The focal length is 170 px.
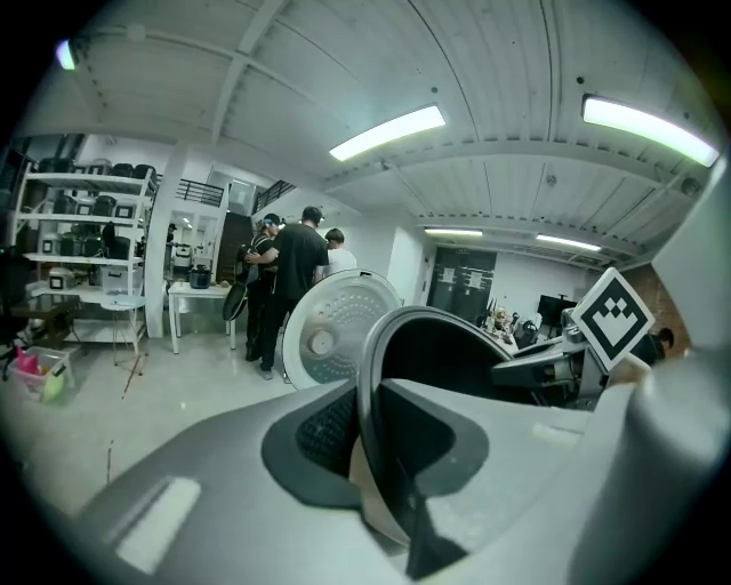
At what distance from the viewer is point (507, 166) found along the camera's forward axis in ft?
4.70

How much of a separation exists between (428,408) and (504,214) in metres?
3.83

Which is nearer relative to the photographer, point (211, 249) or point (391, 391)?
point (391, 391)

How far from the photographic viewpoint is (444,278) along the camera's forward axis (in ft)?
16.50

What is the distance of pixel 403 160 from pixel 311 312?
2.41 m

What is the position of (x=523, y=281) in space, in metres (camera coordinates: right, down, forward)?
(4.129, -0.366, 3.629)

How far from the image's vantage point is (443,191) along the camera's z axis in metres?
2.48

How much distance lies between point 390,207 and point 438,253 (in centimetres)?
246.7

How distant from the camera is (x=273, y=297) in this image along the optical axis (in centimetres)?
148.3

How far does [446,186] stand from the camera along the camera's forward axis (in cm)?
233.9

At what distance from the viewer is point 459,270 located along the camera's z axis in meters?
4.75

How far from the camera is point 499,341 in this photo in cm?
180.4

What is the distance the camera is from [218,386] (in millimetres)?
1205

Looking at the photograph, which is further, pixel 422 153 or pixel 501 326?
pixel 501 326

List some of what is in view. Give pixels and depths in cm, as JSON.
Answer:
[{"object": "white perforated disc", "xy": [332, 339], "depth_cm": 29.2}]

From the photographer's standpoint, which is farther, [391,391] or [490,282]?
[490,282]

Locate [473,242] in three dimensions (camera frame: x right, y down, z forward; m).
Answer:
(2.815, -1.397, 4.050)

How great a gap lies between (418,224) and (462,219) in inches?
38.74
